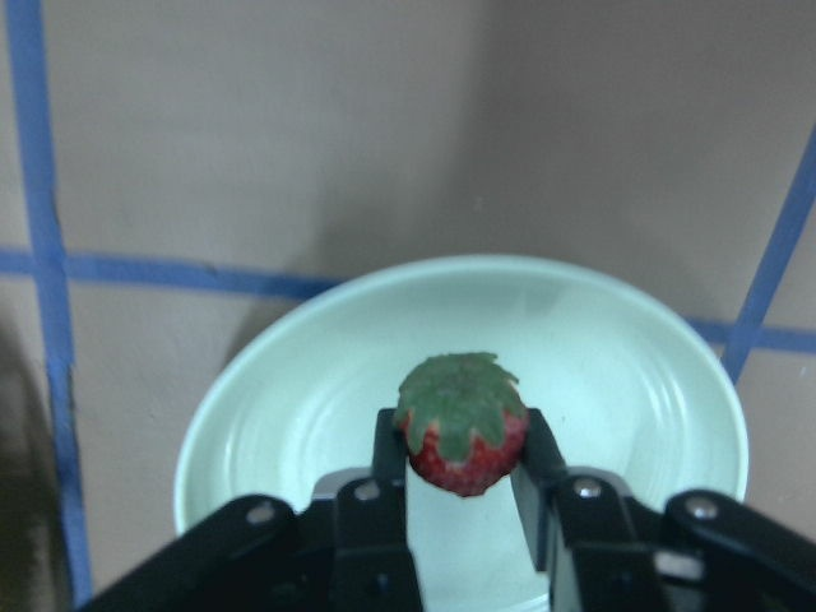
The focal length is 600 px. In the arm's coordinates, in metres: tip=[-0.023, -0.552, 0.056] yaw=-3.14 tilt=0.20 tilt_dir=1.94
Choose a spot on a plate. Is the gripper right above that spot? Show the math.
Plate: at (635, 398)
Going straight down, the gripper lands at: (461, 448)
Offset right in the picture: about 0.068 m
Offset up in the picture: about -0.018 m (measured in the arm's xy plane; from this camera angle, the point appears above the landing spot)
Picture right, in the arm's axes = (cos(yaw), sin(yaw)) = (cos(-3.14), sin(-3.14)) = (-1.000, -0.002)
Picture up, in the arm's axes = (-sin(yaw), cos(yaw)) = (0.002, -1.000)
Move = offset right * picture right + offset up * picture up = 0.068 * (-1.000, -0.002) + (-0.018) * (0.002, -1.000) = (-0.068, 0.018) m
Goal = tip + move = (-0.023, -0.552) + (-0.068, 0.018) = (-0.091, -0.534) m
Length of the move = sqrt((-0.068)^2 + 0.018^2) = 0.070 m
Lined up (within 0.02 m)? 0.070 >= 0.02, so no
